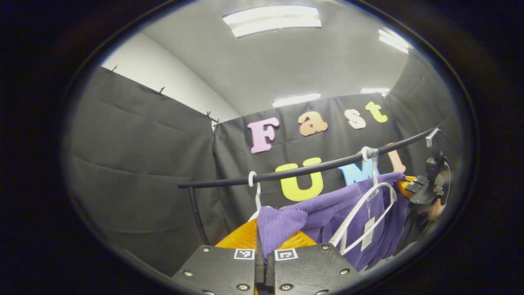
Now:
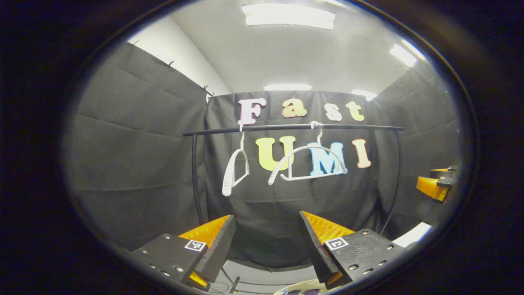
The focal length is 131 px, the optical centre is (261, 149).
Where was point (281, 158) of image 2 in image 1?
[307, 186]
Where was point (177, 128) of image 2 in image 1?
[182, 165]
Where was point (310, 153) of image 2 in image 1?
[341, 173]
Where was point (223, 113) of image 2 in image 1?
[233, 141]
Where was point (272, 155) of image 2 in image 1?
[297, 183]
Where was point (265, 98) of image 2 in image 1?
[277, 117]
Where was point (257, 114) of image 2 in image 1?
[271, 137]
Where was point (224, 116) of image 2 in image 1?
[235, 145]
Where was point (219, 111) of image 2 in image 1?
[228, 140]
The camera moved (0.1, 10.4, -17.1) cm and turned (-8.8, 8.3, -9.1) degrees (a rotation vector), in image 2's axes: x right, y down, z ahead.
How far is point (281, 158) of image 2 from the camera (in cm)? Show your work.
Same point in image 1: (307, 186)
Lens distortion: too large to triangulate
Estimated depth ~ 105.8 cm
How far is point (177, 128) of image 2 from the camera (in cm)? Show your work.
Same point in image 1: (182, 165)
Lens distortion: too large to triangulate
Estimated depth ~ 89.6 cm
